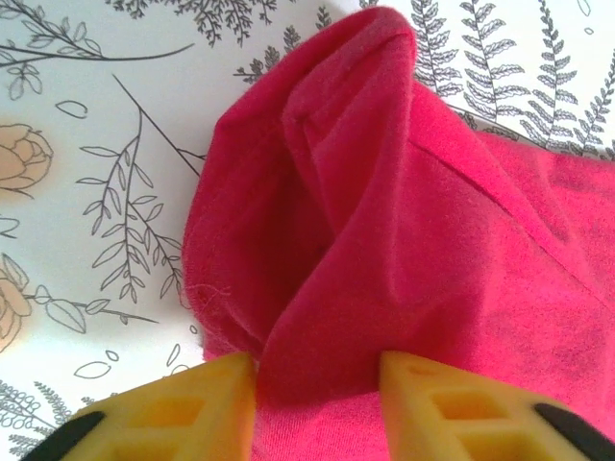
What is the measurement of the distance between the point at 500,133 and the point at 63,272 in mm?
146

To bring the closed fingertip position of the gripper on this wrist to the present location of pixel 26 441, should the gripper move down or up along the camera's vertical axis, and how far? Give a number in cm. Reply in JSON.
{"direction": "down", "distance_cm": 2.3}

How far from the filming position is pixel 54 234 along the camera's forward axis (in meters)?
0.10

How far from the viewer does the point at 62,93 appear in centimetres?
9.5

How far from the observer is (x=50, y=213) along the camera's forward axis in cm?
9.7

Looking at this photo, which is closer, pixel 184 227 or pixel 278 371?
pixel 278 371

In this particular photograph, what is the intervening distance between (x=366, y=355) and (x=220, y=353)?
0.05 meters

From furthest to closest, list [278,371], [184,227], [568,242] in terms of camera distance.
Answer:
[568,242], [184,227], [278,371]

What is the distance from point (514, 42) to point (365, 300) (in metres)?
0.11

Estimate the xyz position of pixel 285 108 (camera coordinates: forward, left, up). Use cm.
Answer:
(10.0, 0.7, 3.3)

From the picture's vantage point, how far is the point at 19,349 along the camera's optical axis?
98mm

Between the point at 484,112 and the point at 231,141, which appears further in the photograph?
the point at 484,112

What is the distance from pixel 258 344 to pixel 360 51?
81mm

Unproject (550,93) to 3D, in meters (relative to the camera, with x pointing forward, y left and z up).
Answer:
(0.138, -0.089, 0.051)

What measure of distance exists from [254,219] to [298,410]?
0.05 m

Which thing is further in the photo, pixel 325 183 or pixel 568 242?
pixel 568 242

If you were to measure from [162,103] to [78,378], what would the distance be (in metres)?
0.08

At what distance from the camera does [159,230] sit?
0.10m

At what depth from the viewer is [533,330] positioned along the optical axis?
125 millimetres

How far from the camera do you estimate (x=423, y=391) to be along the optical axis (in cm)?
7.0

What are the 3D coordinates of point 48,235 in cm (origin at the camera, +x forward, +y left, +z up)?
(9.7, 6.9, -0.1)

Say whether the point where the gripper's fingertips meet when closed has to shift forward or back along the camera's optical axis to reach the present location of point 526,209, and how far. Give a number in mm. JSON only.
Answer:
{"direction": "forward", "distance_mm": 25}

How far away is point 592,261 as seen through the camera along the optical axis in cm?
14.3

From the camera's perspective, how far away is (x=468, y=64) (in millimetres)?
127

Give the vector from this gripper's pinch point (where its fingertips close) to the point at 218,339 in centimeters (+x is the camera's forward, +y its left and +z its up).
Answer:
(1.4, 2.8, 0.3)

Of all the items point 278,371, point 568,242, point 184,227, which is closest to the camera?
point 278,371

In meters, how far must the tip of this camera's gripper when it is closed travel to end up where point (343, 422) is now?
0.02
